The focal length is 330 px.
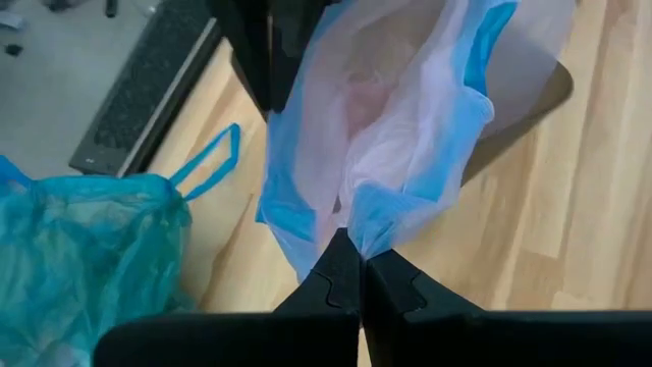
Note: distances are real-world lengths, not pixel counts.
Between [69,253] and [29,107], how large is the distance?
75.95 inches

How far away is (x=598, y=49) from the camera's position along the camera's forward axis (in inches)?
19.37

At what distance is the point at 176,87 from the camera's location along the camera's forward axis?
21.73 inches

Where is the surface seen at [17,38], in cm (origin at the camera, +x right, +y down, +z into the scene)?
(-179.6, -85.7, 189.4)

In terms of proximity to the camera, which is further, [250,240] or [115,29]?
[115,29]

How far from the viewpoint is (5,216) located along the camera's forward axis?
1.066 ft

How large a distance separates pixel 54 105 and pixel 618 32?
2201 millimetres

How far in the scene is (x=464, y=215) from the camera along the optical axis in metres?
0.432

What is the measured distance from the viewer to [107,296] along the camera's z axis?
32.7 cm

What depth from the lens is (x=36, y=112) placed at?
167.4 cm

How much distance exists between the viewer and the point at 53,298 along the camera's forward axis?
32.6cm

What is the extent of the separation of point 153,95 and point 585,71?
894 mm

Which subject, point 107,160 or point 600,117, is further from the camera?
point 107,160

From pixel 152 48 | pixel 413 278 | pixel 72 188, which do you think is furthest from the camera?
pixel 152 48

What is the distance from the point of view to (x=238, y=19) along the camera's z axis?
181 millimetres

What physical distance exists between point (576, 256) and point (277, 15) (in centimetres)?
43.4

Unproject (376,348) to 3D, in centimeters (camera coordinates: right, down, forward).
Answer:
(1.1, 3.8, 7.7)

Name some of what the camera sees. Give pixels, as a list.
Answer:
- pink-lilac bag [409,112]
